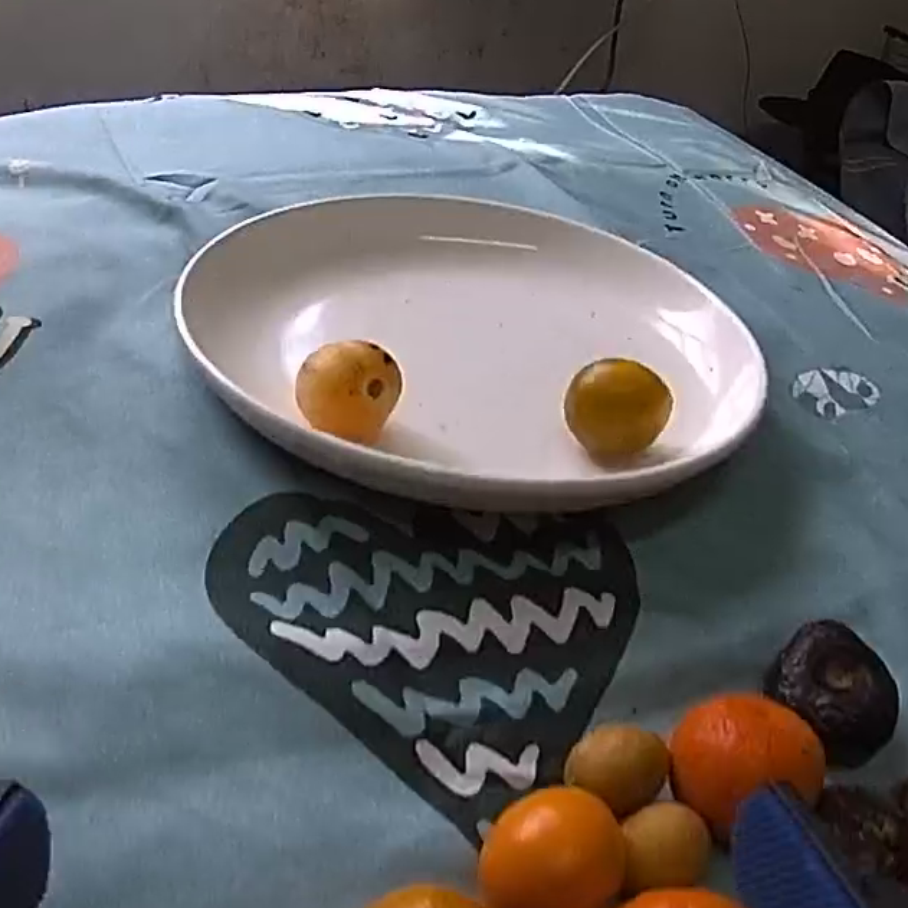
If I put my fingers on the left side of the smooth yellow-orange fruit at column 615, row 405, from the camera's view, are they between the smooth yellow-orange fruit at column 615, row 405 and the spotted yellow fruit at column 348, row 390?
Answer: yes
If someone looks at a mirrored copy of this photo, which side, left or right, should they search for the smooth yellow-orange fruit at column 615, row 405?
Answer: left
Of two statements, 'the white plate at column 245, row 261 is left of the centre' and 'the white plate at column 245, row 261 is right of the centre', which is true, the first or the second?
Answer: the first
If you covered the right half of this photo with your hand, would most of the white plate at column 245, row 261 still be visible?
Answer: yes
